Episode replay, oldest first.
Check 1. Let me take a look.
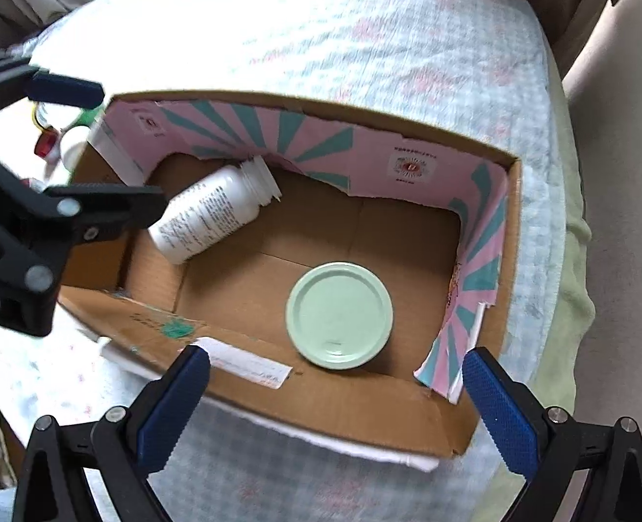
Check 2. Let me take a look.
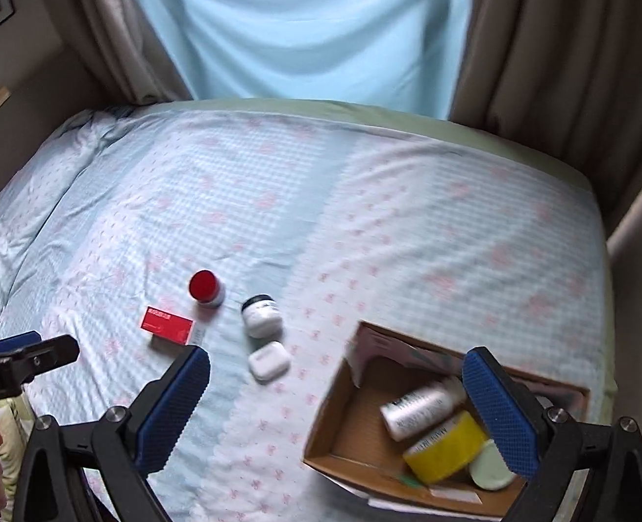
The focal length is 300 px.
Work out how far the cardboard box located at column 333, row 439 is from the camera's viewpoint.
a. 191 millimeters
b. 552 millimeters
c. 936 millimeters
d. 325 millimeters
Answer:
d. 325 millimeters
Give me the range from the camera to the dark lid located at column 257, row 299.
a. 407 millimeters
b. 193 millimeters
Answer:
a. 407 millimeters
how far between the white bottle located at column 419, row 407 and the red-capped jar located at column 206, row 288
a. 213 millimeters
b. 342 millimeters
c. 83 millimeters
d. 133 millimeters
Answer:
b. 342 millimeters
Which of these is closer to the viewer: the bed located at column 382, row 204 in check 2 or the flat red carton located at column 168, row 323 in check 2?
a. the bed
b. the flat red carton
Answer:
b. the flat red carton
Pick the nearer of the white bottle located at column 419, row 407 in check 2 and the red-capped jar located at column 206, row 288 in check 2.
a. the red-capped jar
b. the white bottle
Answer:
b. the white bottle
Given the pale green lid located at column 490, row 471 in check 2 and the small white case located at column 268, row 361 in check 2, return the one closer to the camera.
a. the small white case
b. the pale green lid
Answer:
b. the pale green lid
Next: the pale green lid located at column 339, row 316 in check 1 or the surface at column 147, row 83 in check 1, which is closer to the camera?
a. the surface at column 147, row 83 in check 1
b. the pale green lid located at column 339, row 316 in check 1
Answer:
b. the pale green lid located at column 339, row 316 in check 1
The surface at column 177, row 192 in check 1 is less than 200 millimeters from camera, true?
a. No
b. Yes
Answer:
a. No
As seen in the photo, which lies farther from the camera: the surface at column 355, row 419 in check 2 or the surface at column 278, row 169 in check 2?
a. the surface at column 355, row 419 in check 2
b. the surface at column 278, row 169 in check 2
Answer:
b. the surface at column 278, row 169 in check 2
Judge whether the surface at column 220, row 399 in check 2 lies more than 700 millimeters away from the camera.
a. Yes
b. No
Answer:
b. No
